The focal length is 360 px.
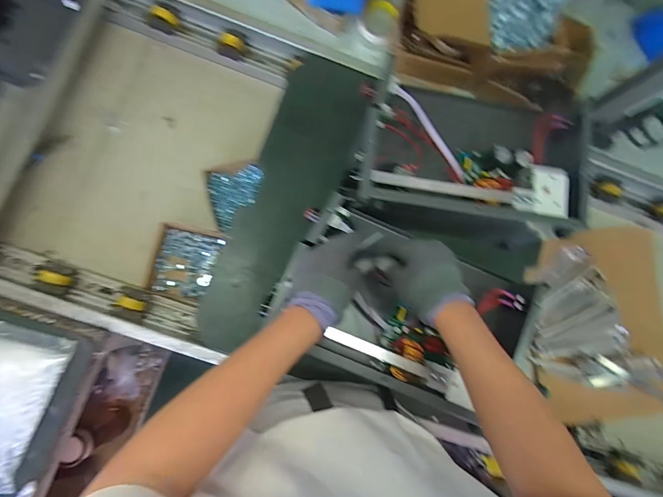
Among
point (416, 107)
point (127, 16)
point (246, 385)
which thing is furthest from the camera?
point (127, 16)

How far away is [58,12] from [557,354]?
1230 mm

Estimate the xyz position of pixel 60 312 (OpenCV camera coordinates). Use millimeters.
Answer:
(-464, 109, 609)

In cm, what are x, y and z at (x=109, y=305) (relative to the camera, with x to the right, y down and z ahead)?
(-40.3, 10.3, 64.5)

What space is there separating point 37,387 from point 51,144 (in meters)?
0.450

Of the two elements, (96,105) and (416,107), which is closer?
(416,107)

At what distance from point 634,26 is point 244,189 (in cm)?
89.3

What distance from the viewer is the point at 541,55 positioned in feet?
2.139

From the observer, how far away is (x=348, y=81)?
64.8 centimetres

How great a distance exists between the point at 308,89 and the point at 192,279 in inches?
17.01

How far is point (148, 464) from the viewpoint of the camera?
0.972 ft

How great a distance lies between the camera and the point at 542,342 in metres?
0.750

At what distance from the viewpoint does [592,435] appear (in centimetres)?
75.9

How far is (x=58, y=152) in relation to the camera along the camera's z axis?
0.704 meters

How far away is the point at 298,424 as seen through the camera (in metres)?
0.366

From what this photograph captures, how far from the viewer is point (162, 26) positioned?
2.380 feet

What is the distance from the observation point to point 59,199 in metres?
0.710

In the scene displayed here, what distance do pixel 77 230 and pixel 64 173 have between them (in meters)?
0.118

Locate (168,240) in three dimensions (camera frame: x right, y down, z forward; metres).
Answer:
(-0.326, -0.017, 0.709)

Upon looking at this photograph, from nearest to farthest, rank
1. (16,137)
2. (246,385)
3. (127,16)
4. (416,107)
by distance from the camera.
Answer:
1. (246,385)
2. (416,107)
3. (16,137)
4. (127,16)

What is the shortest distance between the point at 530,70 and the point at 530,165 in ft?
0.836

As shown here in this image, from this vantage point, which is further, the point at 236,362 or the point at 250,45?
the point at 250,45

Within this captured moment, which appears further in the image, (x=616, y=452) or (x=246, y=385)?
(x=616, y=452)
